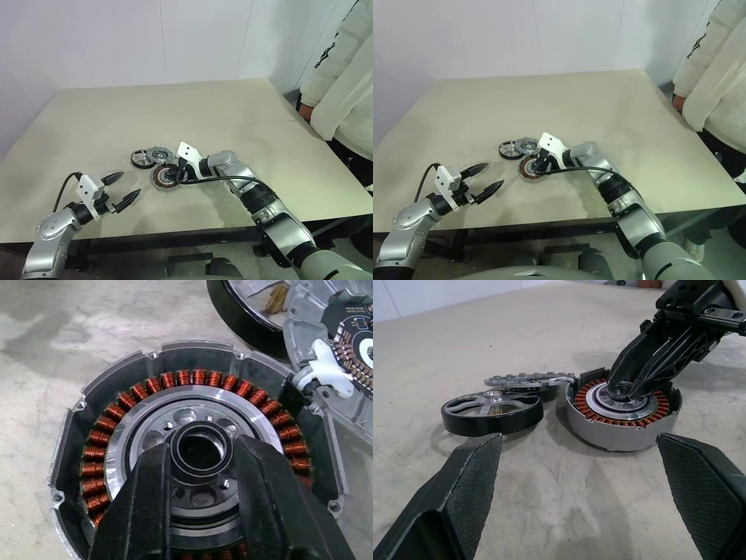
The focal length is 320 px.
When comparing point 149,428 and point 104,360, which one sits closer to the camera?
point 149,428

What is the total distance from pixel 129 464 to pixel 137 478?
3.2cm

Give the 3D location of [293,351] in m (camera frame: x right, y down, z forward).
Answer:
(0.040, -0.026, 0.122)

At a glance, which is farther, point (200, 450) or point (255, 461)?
point (200, 450)

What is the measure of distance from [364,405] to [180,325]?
94 mm

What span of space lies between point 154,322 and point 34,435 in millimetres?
84

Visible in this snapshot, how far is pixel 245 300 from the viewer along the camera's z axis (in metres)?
0.14

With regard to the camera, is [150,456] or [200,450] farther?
[200,450]

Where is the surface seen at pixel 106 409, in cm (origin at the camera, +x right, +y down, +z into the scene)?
(-3.1, -0.4, 12.1)

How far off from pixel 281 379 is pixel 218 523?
0.194ft

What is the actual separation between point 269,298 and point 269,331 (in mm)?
36

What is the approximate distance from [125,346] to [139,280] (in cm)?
5.0

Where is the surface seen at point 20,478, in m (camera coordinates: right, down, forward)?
(-0.068, 0.024, 0.127)

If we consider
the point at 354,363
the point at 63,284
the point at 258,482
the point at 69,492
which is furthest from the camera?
the point at 63,284

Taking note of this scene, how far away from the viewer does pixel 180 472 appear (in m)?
0.10

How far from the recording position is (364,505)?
12.2 cm

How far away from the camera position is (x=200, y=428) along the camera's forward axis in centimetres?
10.7

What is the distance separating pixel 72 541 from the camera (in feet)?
0.31

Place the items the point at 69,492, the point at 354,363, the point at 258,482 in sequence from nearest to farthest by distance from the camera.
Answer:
the point at 258,482
the point at 69,492
the point at 354,363

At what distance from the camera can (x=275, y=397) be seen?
0.13 m

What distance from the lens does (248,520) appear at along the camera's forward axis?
0.08 meters

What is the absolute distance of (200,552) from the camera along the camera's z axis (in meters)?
0.09

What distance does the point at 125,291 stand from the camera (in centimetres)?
18.2
